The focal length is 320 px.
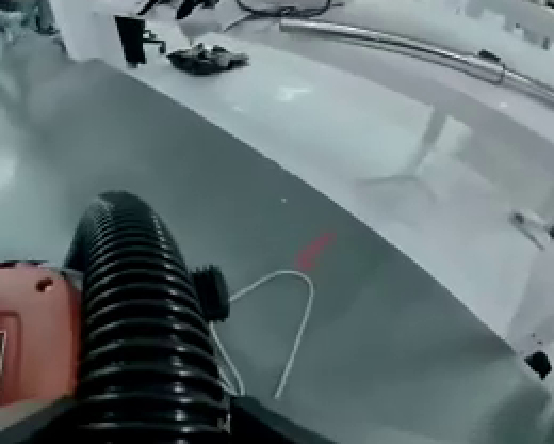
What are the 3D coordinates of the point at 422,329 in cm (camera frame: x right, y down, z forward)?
(30.3, 20.9, 65.6)

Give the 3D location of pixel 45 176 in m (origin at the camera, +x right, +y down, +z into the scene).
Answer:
(-0.720, -0.160, 0.837)

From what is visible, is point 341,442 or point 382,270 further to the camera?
point 382,270

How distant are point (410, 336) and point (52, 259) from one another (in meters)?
0.822

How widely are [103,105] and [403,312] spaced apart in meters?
1.218

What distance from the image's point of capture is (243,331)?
61.0cm

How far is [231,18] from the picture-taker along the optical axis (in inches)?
29.00

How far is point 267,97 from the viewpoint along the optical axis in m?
1.383

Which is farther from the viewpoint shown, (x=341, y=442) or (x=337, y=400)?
(x=337, y=400)

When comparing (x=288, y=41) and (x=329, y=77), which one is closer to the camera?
(x=288, y=41)

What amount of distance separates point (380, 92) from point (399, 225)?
792 millimetres

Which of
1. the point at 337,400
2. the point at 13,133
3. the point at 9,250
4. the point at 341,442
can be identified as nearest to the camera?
the point at 341,442

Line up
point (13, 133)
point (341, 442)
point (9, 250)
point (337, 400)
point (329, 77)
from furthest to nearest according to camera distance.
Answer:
point (329, 77)
point (13, 133)
point (9, 250)
point (337, 400)
point (341, 442)

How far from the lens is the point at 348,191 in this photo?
102.9 centimetres

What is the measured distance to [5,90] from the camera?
1.266m

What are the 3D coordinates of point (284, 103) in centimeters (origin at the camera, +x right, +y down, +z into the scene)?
(4.7, -49.1, 135.1)

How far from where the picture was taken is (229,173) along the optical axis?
884mm

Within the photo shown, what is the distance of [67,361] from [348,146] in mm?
1157

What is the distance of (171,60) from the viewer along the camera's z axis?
156.0 cm

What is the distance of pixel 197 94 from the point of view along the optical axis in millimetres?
1374

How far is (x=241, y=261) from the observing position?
0.710 m

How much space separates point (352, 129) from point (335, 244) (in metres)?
0.652

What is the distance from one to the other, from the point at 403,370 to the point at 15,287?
0.646 metres
